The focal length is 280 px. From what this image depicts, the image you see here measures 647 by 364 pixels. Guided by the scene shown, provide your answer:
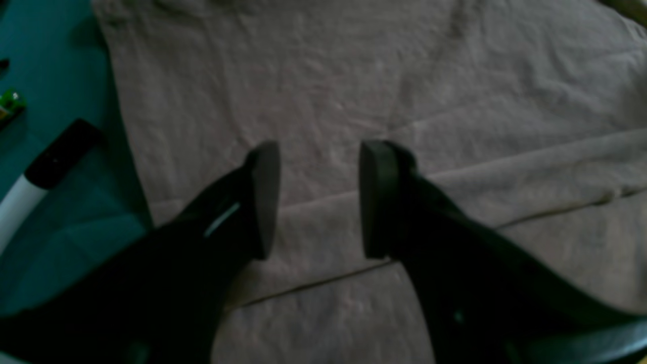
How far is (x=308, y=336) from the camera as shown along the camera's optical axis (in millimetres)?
159

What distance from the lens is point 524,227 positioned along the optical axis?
174mm

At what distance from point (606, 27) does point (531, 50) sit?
0.065 metres

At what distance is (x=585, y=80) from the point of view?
18.8 cm

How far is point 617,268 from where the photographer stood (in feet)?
0.576

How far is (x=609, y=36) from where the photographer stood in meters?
0.193

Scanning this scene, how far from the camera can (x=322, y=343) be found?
0.159 metres

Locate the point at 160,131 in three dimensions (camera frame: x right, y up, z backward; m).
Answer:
(-0.102, 0.032, -0.166)

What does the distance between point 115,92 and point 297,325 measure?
17.9cm

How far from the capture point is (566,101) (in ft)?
0.607

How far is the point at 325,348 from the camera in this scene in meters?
0.159

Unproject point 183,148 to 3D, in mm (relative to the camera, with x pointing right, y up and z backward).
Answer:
(-88, 22, -166)

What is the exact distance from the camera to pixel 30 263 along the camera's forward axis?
0.506 feet

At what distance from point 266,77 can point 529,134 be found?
17.6cm

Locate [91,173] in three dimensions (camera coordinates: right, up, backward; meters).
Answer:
(-0.141, 0.007, -0.161)

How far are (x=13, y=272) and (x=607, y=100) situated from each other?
391mm

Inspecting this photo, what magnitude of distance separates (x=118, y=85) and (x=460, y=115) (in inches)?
8.52

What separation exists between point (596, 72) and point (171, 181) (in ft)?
0.962
